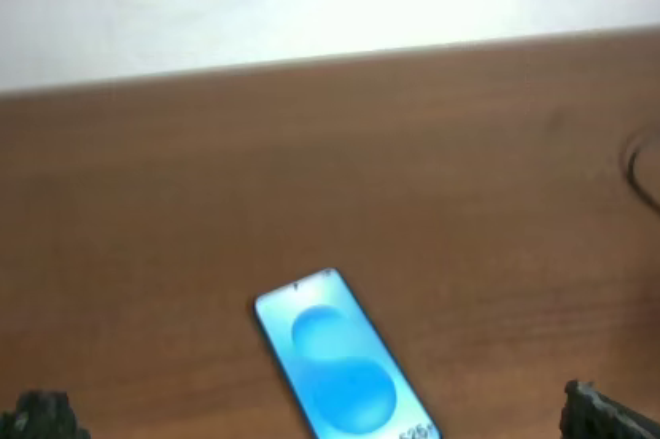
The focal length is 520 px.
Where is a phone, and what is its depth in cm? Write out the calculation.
Location: (369, 419)
Endpoints: (298, 400), (388, 352)
Apparent size = √((388 − 298)² + (400 − 352)²) = 102 px
True size ≈ 7.3 cm
Depth = focal length × true size ÷ apparent size = 520 × 7.3 ÷ 102 = 37.2 cm
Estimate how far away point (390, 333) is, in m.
0.390
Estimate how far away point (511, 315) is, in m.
0.401
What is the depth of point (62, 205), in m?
0.473
